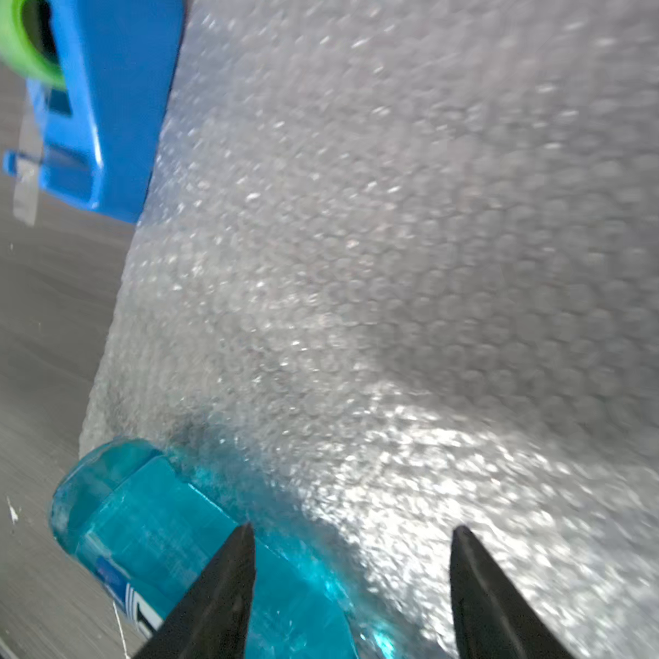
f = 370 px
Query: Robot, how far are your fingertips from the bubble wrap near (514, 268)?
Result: 9.5 cm
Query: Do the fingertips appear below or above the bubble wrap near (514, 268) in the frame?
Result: below
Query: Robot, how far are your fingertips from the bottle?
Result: 13.1 cm
